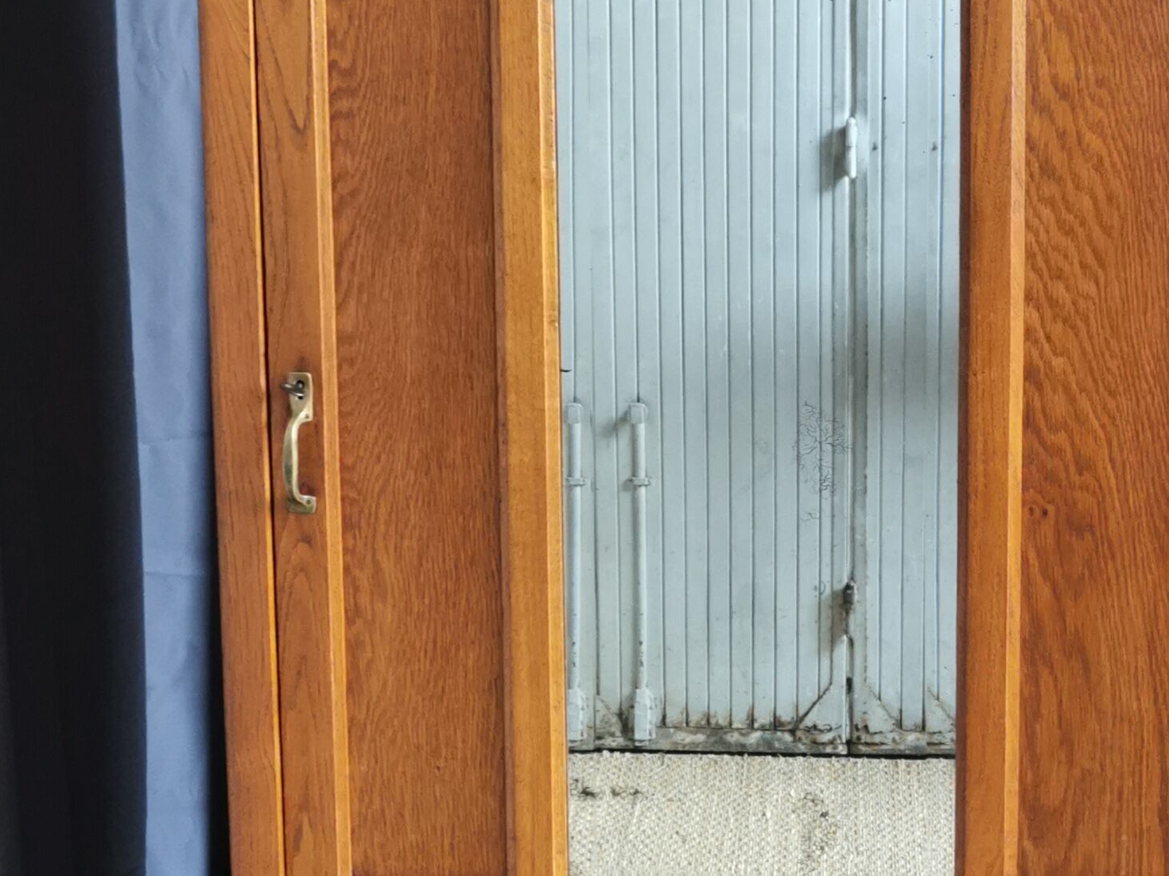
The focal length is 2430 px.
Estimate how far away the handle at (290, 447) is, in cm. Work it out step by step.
Edges: (295, 370), (299, 514)
Real size ≈ 11.4 cm
Size in the image = sqrt((299 - 295)^2 + (514 - 370)^2) = 144 px
Depth = focal length * real size / size in the image = 2430 * 11.4 / 144 = 192.4 cm
